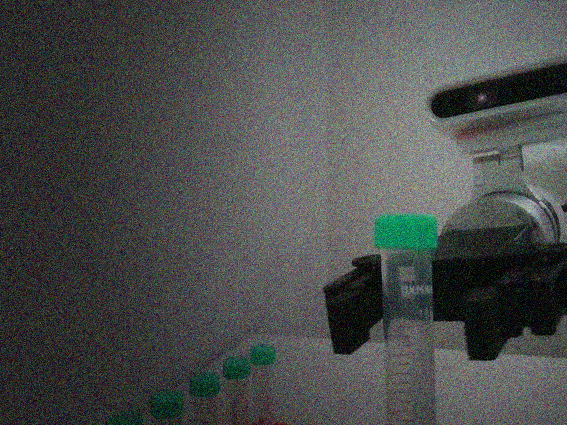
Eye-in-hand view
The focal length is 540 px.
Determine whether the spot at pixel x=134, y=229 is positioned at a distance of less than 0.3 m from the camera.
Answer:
no
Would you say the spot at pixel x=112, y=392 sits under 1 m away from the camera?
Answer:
yes
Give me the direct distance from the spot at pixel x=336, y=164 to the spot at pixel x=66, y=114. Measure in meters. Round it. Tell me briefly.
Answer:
That's roughly 0.72 m.
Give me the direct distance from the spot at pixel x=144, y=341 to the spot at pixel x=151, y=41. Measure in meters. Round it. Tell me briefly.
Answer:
0.33 m
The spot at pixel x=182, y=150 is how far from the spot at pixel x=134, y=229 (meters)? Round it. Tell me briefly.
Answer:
Close to 0.13 m.
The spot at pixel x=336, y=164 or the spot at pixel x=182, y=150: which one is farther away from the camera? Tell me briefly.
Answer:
My answer is the spot at pixel x=336, y=164.
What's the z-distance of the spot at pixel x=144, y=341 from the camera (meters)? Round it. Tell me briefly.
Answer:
0.59 m from the camera.
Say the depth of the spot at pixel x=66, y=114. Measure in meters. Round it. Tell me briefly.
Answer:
0.48 m, roughly.
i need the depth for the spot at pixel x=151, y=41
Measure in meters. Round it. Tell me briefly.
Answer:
0.59 m from the camera.
